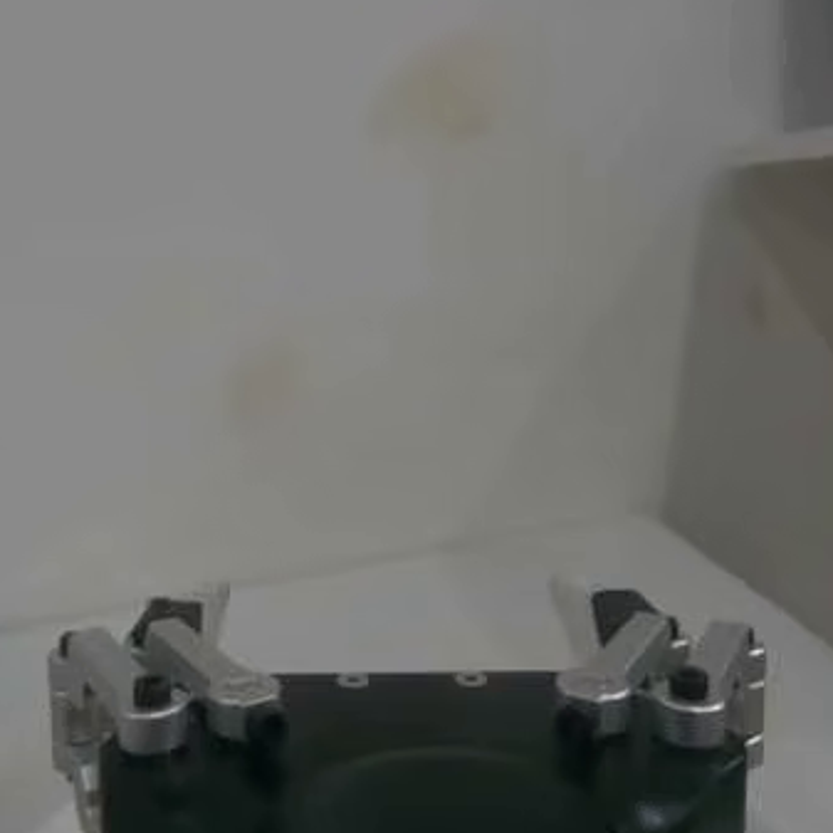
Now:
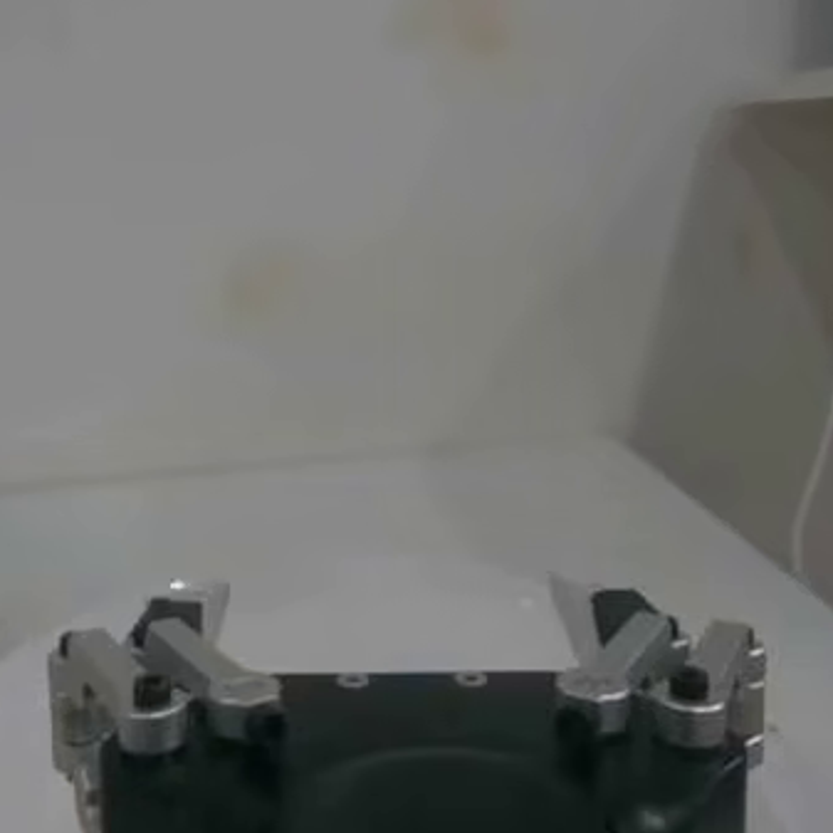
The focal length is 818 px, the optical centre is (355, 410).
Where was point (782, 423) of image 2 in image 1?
[818, 481]
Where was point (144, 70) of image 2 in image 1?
[132, 189]
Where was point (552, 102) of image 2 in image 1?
[545, 180]
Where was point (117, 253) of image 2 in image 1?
[117, 372]
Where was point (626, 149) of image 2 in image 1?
[626, 219]
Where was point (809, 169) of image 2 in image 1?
[814, 221]
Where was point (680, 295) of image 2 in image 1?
[697, 360]
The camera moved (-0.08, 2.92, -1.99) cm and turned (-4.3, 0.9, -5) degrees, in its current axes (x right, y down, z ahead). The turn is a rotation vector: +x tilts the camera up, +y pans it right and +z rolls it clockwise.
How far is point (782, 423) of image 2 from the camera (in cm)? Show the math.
Match in image 1: (818, 481)
Lens distortion: small
Without the rotation = (818, 481) rotated by (4.3, -0.9, 5) degrees = (794, 458)
Parallax in y = 458 - 423 = 35 px
Pixels from centre = 458 - 410 = 48 px
Depth = (focal length * move down - pixels from centre * move ahead) / parallax = (818 * 2.92 - 48 * (-1.99)) / 35 = (2388.56 - (-95.52)) / 35 = 2484.08 / 35 = 71.0 cm
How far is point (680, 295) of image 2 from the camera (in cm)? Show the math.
Match in image 1: (697, 360)
Lens distortion: small
Without the rotation = (697, 360) rotated by (4.3, -0.9, 5) degrees = (690, 328)
Parallax in y = 328 - 295 = 33 px
Pixels from centre = 328 - 410 = -82 px
Depth = (focal length * move down - pixels from centre * move ahead) / parallax = (818 * 2.92 - (-82) * (-1.99)) / 33 = (2388.56 - 163.18) / 33 = 2225.38 / 33 = 67.4 cm
